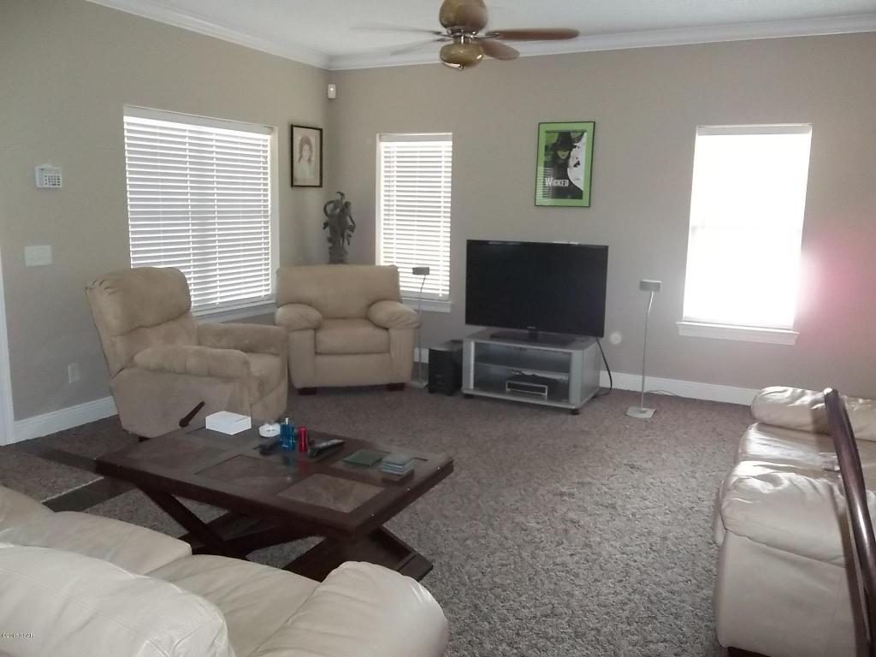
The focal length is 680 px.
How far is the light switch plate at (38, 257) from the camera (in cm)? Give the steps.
Edges: (24, 255), (52, 255)
True size ≈ 16.9 cm
Size in pixels = 52 - 24 = 28 px
Distance from the camera = focal length × true size / size in pixels = 680 × 16.9 / 28 = 410.4 cm
